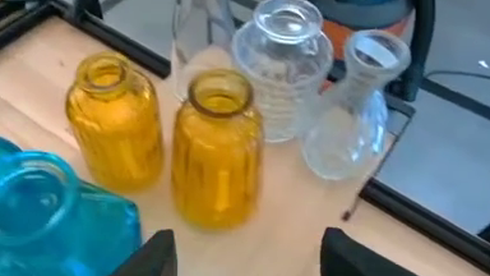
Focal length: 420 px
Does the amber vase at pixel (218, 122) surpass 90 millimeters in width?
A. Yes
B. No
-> B. No
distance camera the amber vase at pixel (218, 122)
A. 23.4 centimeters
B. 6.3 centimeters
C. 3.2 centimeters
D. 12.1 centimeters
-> A. 23.4 centimeters
